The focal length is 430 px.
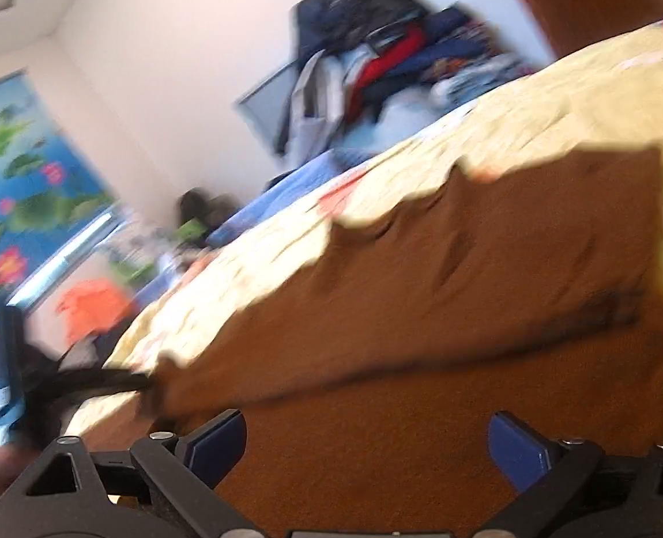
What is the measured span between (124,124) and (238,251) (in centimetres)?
290.5

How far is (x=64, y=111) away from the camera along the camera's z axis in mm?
2541

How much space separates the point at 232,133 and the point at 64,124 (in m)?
1.272

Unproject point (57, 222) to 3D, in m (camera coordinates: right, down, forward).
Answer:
(-1.717, -0.338, 2.290)

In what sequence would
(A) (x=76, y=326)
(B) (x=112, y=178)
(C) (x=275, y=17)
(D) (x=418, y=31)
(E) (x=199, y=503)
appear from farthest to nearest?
(B) (x=112, y=178), (C) (x=275, y=17), (D) (x=418, y=31), (A) (x=76, y=326), (E) (x=199, y=503)

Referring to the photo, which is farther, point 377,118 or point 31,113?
point 31,113

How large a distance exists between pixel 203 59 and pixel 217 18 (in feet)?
0.986

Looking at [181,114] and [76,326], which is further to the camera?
[181,114]

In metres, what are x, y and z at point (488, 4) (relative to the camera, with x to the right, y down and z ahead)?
(0.776, -1.427, 1.843)

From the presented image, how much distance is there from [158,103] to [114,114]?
448mm

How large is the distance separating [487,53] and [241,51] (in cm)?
147.7

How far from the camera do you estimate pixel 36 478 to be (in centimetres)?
6.7

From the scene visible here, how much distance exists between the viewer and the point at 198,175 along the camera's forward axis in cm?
303.4

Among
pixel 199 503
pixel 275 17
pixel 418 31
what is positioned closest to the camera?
pixel 199 503

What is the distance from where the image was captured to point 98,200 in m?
2.572

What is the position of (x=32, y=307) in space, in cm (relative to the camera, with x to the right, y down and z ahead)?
(-170.7, 16.1, 200.3)

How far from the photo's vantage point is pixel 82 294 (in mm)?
1564

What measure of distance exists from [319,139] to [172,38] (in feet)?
4.941

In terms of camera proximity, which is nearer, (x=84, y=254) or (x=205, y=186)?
(x=84, y=254)

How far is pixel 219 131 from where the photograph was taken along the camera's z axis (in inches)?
109.40

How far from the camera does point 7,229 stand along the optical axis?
2006 mm

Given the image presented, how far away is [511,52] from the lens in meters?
1.892

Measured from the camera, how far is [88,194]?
2526 mm
